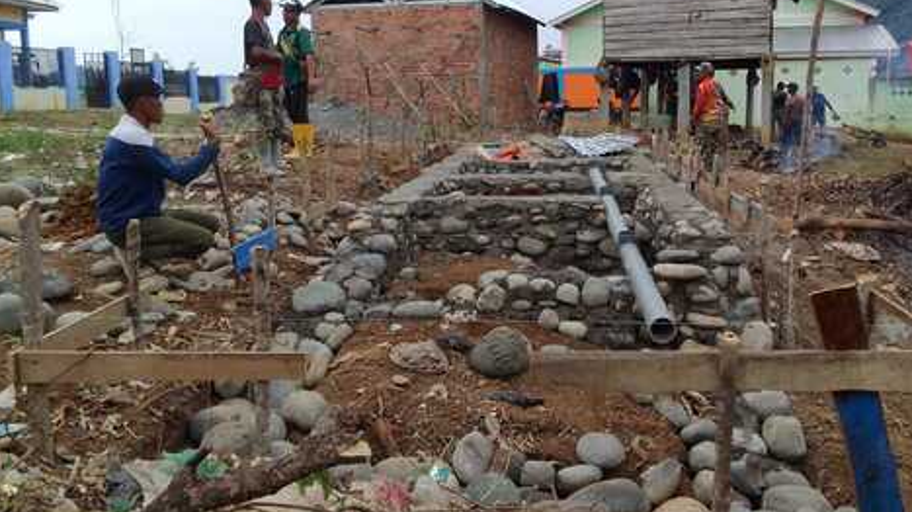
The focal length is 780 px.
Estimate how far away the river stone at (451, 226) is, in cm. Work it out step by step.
Edge pixels: (438, 225), (469, 225)
True span ≈ 28.9 cm
Apparent span = 469 - 438 = 31 px
Distance = focal length × true span / apparent span = 780 × 28.9 / 31 = 727.2 cm
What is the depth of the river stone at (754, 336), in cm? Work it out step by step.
Edge pixels: (739, 335), (774, 335)
True span ≈ 21.9 cm
Apparent span = 774 - 739 = 35 px
Distance = focal length × true span / apparent span = 780 × 21.9 / 35 = 488.1 cm
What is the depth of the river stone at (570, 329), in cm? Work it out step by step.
Edge pixels: (557, 328), (588, 331)
True span ≈ 21.3 cm
Apparent span = √((588 - 557)² + (331 - 328)²) = 31 px
Distance = focal length × true span / apparent span = 780 × 21.3 / 31 = 535.9 cm
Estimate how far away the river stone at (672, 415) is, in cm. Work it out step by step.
Edge pixels: (658, 396), (688, 424)
True span ≈ 22.0 cm
Apparent span = √((688 - 658)² + (424 - 396)²) = 41 px
Distance = focal length × true span / apparent span = 780 × 22.0 / 41 = 418.5 cm
